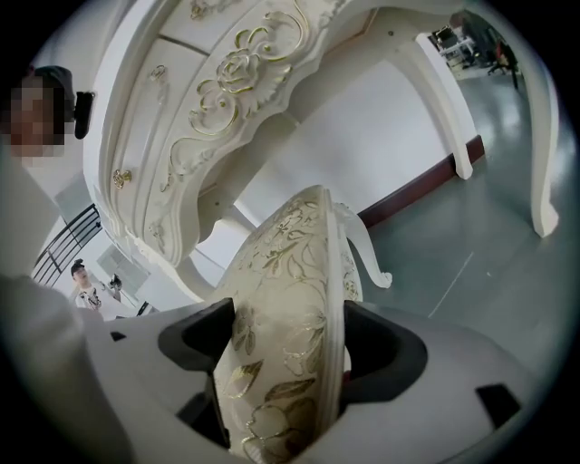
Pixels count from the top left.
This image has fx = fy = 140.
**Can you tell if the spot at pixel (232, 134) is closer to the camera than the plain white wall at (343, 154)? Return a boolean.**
True

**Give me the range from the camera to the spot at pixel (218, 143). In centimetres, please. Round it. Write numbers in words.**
Ten centimetres

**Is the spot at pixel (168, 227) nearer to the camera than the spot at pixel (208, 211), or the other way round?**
The spot at pixel (168, 227)

